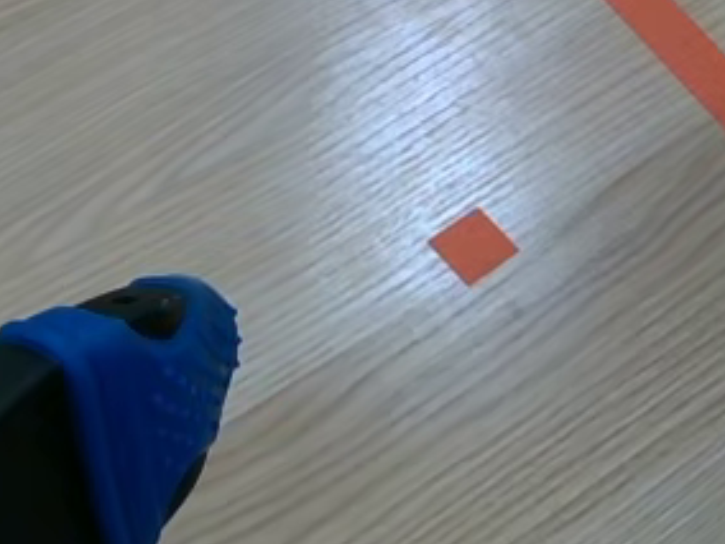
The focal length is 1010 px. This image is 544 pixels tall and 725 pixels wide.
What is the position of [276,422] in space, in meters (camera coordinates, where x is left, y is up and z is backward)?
(0.023, -0.043, -0.288)

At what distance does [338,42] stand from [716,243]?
139mm

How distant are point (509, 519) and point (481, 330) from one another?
0.055 metres

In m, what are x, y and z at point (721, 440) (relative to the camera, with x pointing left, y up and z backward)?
(-0.102, -0.048, -0.274)

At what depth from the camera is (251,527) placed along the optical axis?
10.93 inches

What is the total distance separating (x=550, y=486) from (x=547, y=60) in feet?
0.460

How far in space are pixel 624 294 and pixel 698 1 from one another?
0.112 metres

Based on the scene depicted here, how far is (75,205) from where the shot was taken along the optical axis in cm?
32.0

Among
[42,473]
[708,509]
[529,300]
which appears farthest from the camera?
[529,300]

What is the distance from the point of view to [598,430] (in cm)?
27.9

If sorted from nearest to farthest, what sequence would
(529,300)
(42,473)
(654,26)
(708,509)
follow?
(42,473) → (708,509) → (529,300) → (654,26)

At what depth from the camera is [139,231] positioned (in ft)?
1.033

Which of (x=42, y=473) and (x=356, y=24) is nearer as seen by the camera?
(x=42, y=473)

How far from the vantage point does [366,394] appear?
289mm

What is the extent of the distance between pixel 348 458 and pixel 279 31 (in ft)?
0.477

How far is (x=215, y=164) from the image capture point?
1.056ft

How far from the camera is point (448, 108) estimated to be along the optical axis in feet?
1.059

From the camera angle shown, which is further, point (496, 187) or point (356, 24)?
point (356, 24)

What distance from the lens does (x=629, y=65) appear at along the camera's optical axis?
0.324 m

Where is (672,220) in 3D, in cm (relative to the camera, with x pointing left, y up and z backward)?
(-9.6, 1.6, -30.2)

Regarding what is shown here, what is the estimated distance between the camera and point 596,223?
0.995 feet

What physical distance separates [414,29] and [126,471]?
0.257 metres

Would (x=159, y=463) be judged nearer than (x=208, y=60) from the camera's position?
Yes
